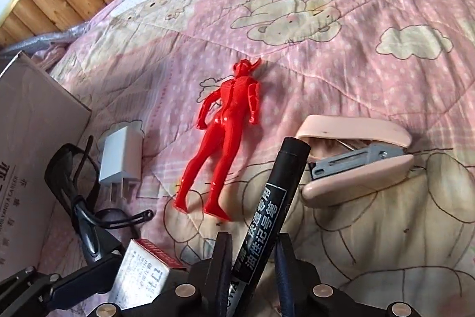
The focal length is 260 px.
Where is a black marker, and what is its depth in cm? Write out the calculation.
Location: (280, 187)
Endpoints: (237, 256), (264, 267)
Size in the image = √((264 - 237)² + (267 - 256)²) = 29 px
True size ≈ 1.3 cm
Depth = focal length · true size / size in the image = 260 · 1.3 / 29 = 11.7 cm
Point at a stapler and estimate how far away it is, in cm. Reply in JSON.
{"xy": [360, 157], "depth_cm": 11.4}
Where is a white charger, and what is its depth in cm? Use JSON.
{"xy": [122, 147], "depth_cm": 17.8}
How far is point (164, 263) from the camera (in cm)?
12.6
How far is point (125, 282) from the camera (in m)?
0.131
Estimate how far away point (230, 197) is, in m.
0.147
